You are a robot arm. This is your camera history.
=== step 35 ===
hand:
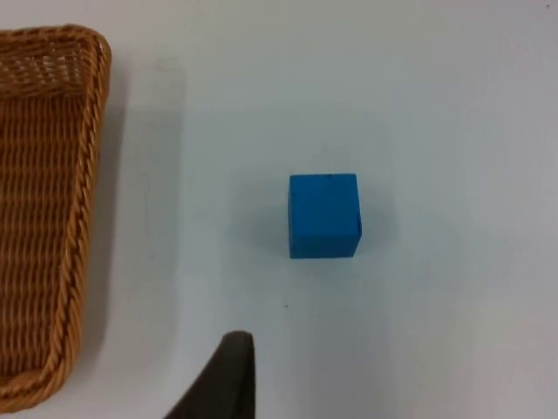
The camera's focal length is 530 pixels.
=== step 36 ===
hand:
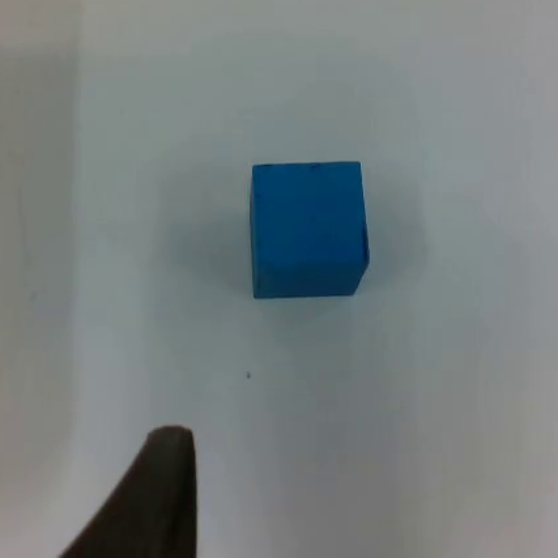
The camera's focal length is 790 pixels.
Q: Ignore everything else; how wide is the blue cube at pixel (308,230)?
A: 2.0 in
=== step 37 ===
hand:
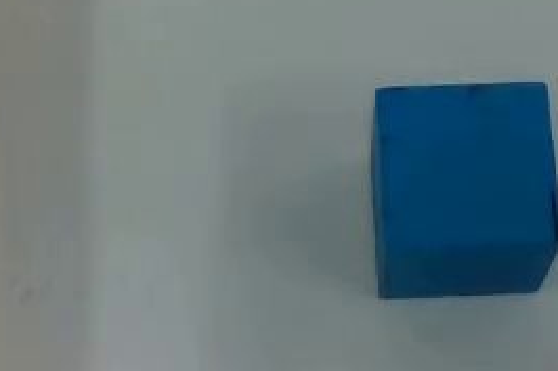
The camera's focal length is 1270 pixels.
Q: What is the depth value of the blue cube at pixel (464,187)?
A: 13.8 in
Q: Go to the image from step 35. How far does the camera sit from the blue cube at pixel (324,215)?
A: 14.8 in
